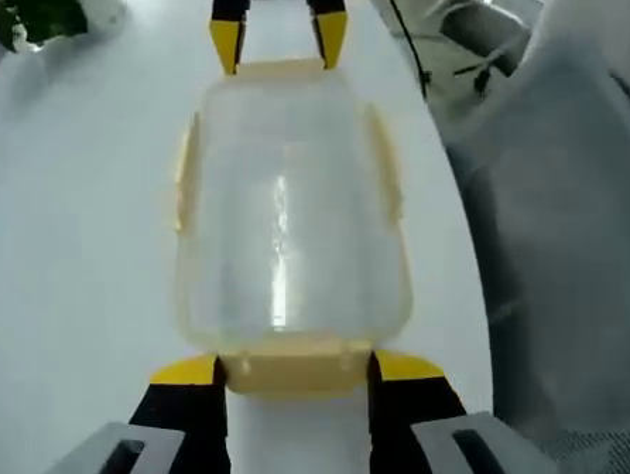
Tell me the distance between the white table at pixel (44, 299) and the point at (91, 170). I need it in cm.
Answer:
15.0 centimeters
Tell me the distance between the point at (96, 255) and the point at (421, 64). I need it in cm.
Answer:
174.0 centimeters
Tell me the distance between the point at (533, 195) and the point at (478, 344). I need it in cm.
Answer:
13.0 centimeters
